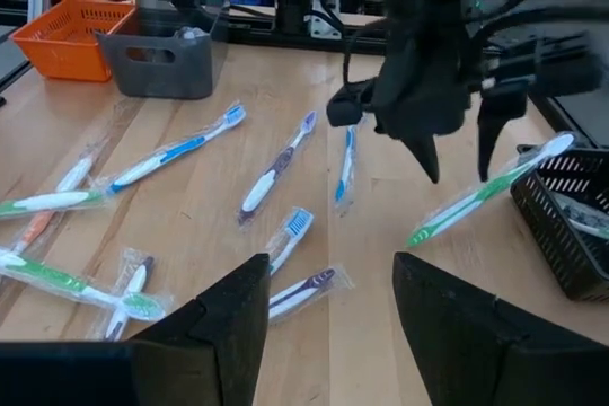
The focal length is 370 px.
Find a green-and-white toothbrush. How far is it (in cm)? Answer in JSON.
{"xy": [444, 223], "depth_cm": 32.8}
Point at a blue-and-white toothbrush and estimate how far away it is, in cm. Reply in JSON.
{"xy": [169, 152], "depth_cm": 38.6}
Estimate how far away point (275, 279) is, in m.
0.30
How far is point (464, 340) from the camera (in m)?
0.07
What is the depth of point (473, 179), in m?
0.40
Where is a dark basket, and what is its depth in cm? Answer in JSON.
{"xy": [600, 181], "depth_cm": 36.6}
